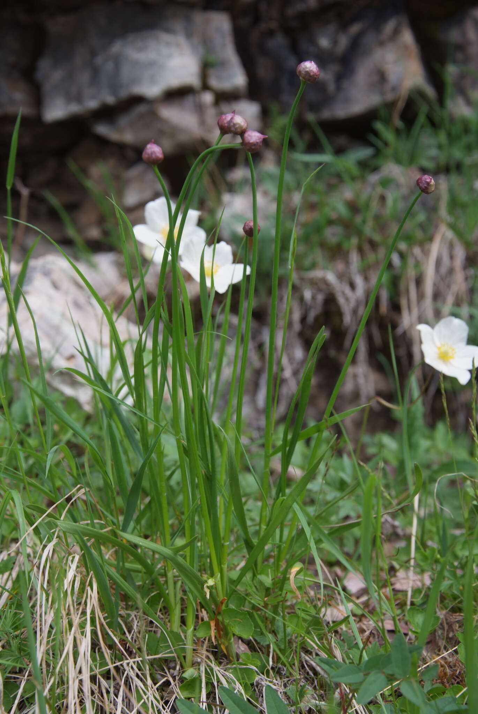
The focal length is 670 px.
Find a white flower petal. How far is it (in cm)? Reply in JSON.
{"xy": [450, 370], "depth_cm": 52.4}
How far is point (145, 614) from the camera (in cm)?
46.1
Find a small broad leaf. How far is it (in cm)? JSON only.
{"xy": [401, 656], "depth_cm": 37.7}
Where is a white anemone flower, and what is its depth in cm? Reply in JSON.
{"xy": [161, 228], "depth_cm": 54.0}
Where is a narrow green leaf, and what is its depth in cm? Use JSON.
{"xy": [280, 515], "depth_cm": 43.2}
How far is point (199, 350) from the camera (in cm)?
45.7
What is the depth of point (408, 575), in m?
0.551
